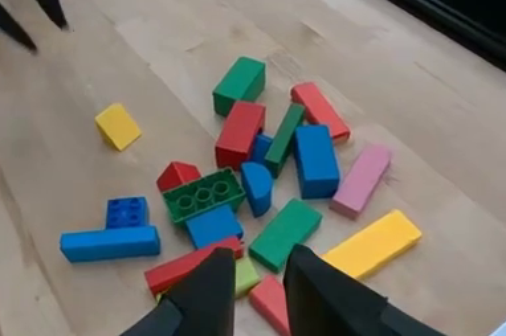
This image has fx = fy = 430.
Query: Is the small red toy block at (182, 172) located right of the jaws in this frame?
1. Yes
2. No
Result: 2. No
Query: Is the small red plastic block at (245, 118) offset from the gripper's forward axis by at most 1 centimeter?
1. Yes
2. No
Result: 2. No
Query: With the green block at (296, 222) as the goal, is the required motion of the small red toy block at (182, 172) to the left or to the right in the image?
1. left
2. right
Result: 2. right
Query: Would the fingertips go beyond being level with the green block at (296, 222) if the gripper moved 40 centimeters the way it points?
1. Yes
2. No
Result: 1. Yes
